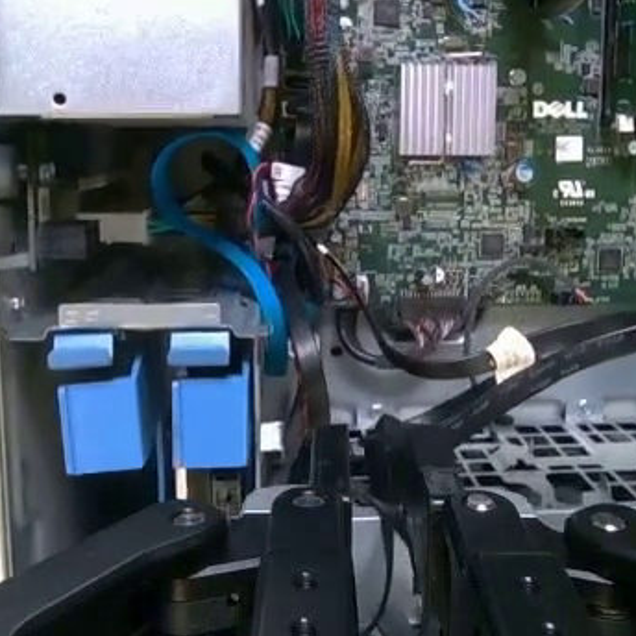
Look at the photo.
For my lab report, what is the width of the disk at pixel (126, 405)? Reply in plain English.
My estimate is 0.9 inches.
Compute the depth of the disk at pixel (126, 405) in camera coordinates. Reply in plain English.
The camera is 8.0 inches from the disk at pixel (126, 405).
